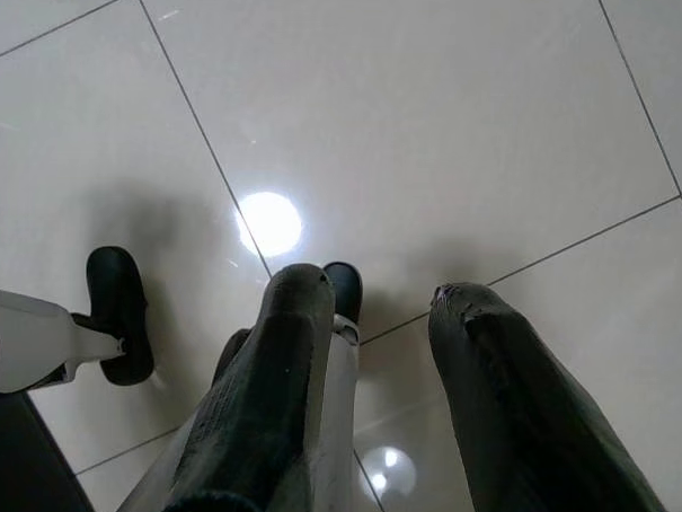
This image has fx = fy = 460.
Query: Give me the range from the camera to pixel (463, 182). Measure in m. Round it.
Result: 0.61
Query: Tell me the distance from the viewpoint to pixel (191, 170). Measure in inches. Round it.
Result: 25
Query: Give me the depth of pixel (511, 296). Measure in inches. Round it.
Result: 25
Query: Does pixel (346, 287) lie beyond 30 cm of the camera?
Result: yes
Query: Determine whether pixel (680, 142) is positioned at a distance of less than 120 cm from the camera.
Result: yes
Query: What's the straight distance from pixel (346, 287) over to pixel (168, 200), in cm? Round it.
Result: 28
